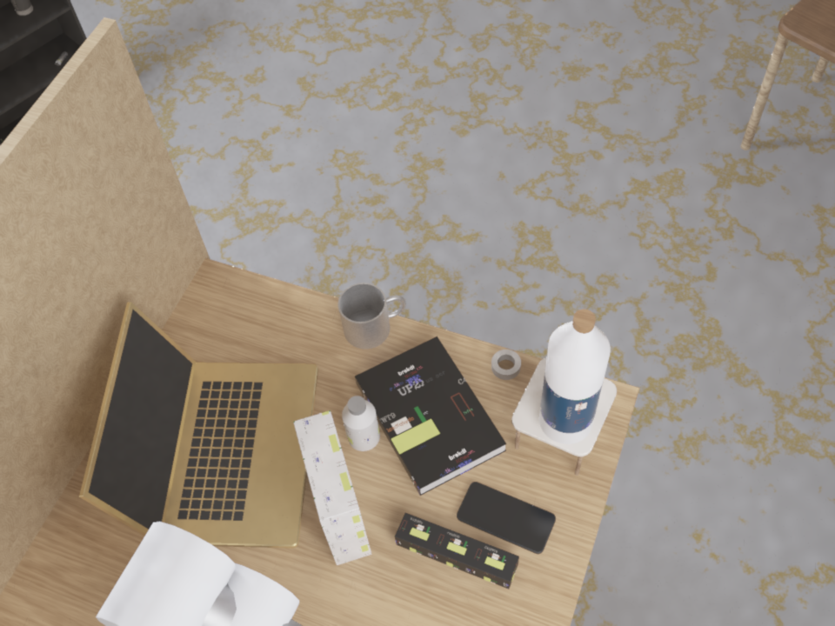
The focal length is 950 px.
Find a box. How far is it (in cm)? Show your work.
Location: (332, 488)
Edges: (313, 493), (350, 482)
Apparent span = sqrt((350 - 313)**2 + (493 - 482)**2) = 39 px
Physical span ~ 5.7 cm
Distance = focal length * physical span / apparent span = 950 * 5.7 / 39 = 138.8 cm
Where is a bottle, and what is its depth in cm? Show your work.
Location: (573, 378)
Edges: (545, 372), (603, 380)
Apparent span = sqrt((603 - 545)**2 + (380 - 372)**2) = 59 px
Physical span ~ 8.4 cm
Distance = focal length * physical span / apparent span = 950 * 8.4 / 59 = 135.3 cm
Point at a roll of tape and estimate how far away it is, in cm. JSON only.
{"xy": [505, 356], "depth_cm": 174.1}
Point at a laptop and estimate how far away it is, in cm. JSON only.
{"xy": [200, 442], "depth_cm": 167.5}
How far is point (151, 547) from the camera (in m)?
1.042
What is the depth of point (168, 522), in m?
1.598
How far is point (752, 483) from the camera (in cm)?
227.1
